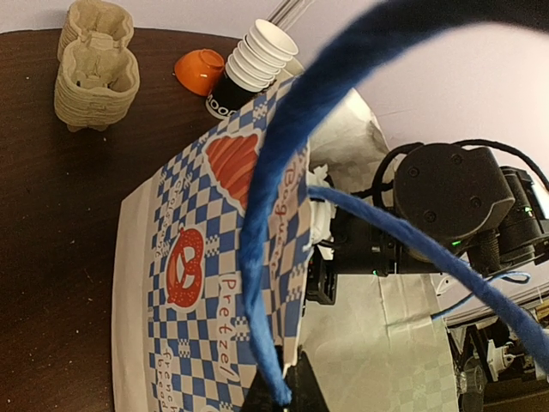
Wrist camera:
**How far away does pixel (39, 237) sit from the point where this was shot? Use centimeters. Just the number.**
24.6

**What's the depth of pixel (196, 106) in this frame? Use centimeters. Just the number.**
50.1

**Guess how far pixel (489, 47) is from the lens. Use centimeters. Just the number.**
45.9

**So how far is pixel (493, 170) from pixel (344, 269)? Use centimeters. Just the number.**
13.4

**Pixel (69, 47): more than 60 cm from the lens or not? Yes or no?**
no

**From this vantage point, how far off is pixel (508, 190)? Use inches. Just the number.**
4.8

